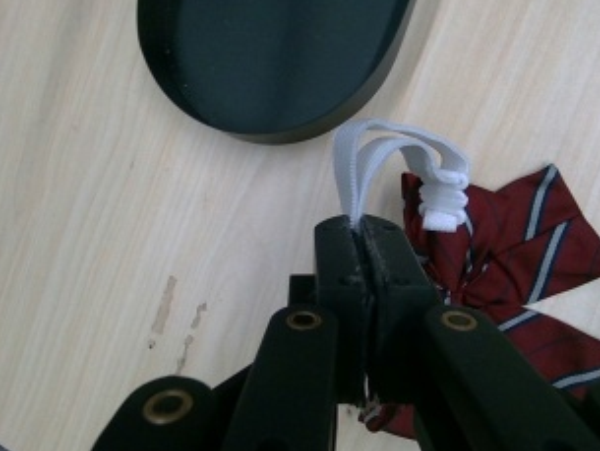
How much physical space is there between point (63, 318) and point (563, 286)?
12.27 inches

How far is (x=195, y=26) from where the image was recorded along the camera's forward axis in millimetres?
269

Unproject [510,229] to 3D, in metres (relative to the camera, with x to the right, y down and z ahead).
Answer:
(0.110, 0.002, 0.219)

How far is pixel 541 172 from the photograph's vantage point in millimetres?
217

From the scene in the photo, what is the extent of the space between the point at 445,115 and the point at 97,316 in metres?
0.26

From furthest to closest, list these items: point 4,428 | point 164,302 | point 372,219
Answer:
1. point 4,428
2. point 164,302
3. point 372,219

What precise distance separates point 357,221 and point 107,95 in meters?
0.24

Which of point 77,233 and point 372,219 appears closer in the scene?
point 372,219

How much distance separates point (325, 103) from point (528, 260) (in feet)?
0.46

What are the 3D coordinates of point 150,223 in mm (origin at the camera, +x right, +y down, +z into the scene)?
(-97, -1, 281)

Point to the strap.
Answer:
(382, 154)

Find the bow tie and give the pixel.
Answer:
[532, 255]

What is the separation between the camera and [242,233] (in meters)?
0.26

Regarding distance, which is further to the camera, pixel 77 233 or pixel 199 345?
pixel 77 233

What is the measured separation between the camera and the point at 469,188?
0.728 feet

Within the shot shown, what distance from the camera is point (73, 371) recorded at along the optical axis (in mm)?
297

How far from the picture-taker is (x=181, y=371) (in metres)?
0.28

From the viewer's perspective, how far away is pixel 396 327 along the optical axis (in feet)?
0.26

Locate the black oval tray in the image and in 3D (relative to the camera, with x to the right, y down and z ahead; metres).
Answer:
(197,81), at (-0.064, -0.090, 0.269)

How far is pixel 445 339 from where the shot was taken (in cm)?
6.6
